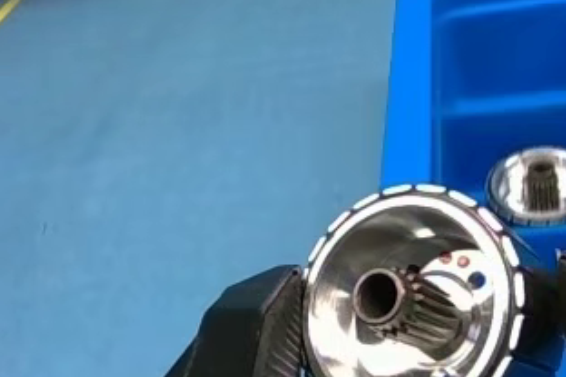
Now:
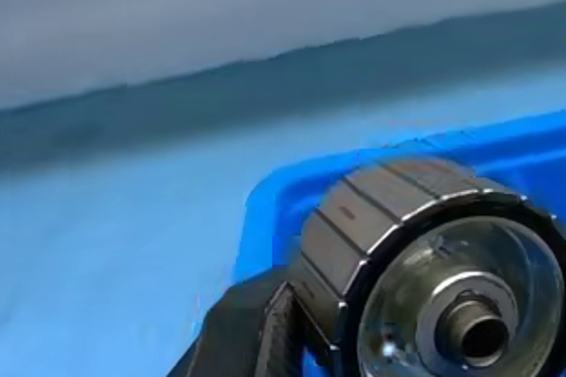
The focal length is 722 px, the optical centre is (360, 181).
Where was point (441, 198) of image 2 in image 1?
moved
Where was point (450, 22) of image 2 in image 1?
out of view
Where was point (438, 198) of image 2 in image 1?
moved
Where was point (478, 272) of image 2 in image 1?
moved
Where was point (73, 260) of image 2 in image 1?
[172, 74]
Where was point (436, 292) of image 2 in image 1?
moved
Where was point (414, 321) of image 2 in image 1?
moved
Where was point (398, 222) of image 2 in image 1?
moved
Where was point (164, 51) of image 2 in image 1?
out of view
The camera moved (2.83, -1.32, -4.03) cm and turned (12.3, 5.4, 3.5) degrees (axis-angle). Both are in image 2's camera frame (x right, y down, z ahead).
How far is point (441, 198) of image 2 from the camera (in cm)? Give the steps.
In image 1: it moved, so can't triangulate
Depth by eye ≈ 8.9 cm
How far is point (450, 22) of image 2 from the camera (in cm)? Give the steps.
In image 1: out of view, so can't triangulate
Depth by eye ≈ 57.6 cm
